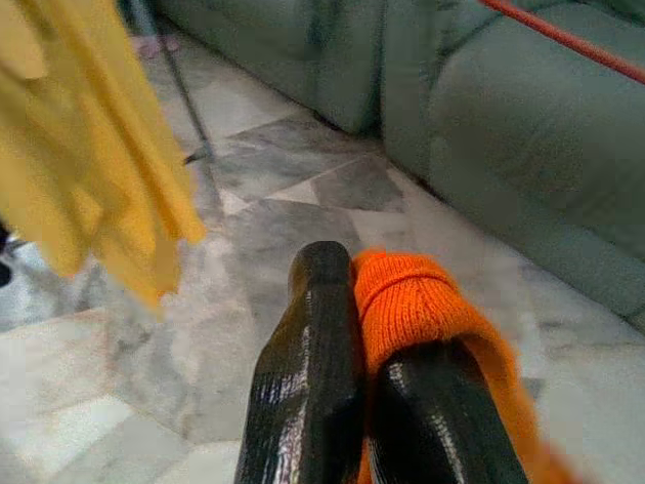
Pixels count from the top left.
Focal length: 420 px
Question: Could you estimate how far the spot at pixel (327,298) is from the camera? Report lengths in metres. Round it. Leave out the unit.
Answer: 0.07

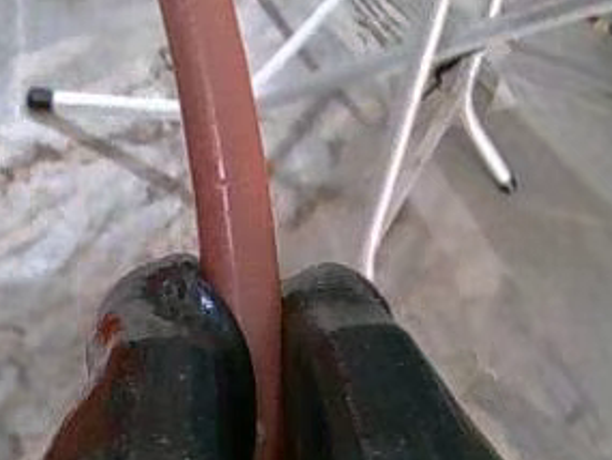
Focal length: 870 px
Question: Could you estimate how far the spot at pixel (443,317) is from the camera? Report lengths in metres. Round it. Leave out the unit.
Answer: 1.23

